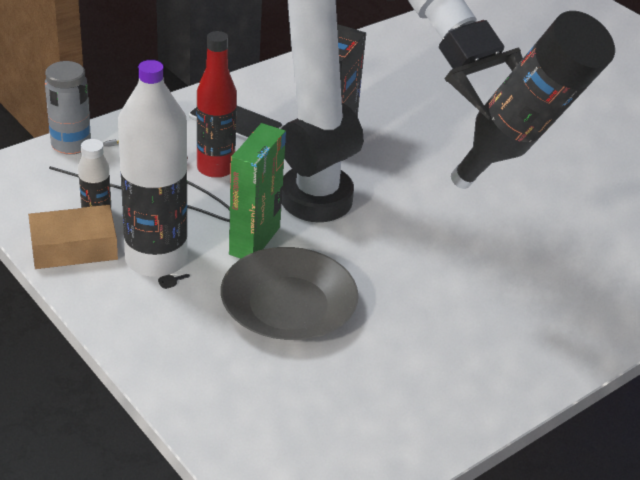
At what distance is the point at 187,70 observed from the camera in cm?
348.3

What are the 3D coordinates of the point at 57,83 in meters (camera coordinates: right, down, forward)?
(-0.390, -0.233, 1.736)

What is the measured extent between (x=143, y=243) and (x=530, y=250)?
0.57 metres

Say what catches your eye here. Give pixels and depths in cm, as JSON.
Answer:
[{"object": "plate", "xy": [289, 293], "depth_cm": 160.4}]

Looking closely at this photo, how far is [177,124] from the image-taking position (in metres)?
1.48

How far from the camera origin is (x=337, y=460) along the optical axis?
1.39m

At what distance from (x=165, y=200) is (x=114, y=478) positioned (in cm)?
101.8

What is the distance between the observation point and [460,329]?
62.10 inches

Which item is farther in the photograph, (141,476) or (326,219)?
(141,476)

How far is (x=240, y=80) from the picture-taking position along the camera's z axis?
2021 mm

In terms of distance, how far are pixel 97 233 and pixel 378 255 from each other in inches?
15.74

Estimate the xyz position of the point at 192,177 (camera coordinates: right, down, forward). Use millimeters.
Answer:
(-196, -96, 1798)

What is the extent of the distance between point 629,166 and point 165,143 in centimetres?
81.6

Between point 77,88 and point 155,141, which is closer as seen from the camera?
point 155,141

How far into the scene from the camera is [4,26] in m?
3.13

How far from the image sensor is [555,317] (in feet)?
5.28

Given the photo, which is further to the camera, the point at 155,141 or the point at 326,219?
the point at 326,219

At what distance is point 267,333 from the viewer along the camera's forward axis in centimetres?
151.8
